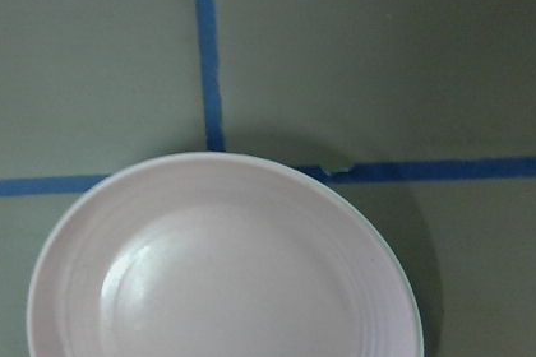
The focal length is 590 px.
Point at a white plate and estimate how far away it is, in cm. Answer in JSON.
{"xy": [225, 334], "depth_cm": 33.1}
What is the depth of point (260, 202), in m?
0.302
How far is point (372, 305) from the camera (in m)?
0.302
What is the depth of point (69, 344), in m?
0.341
